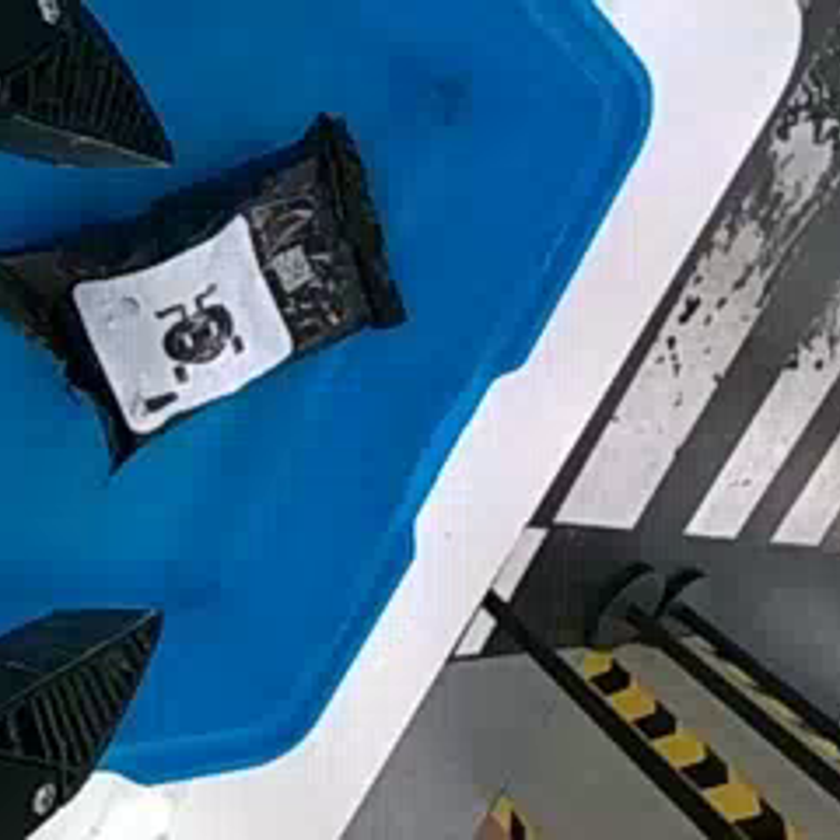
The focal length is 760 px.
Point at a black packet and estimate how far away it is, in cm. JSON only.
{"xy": [190, 295], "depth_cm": 24.4}
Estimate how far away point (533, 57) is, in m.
0.26
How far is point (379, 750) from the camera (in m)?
0.54
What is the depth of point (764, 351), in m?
2.21
